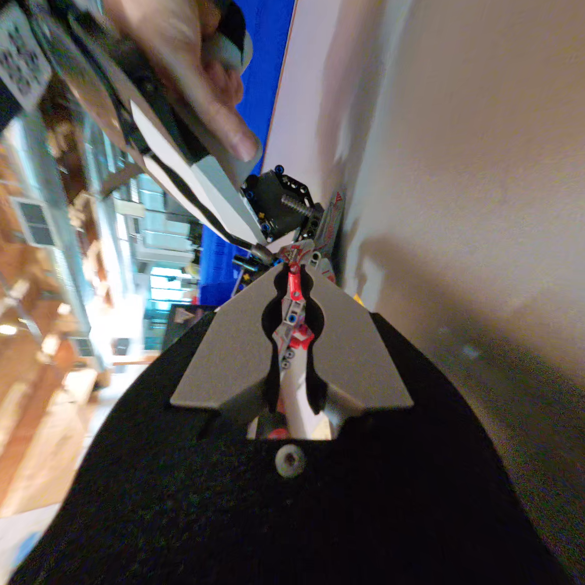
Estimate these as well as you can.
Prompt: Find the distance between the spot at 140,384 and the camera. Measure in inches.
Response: 2.7

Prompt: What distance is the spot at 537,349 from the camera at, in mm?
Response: 80

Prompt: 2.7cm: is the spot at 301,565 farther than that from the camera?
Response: Yes

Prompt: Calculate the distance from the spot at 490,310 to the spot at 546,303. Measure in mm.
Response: 16

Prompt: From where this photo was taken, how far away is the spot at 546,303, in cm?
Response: 7.9

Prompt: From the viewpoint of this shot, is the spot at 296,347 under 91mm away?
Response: No

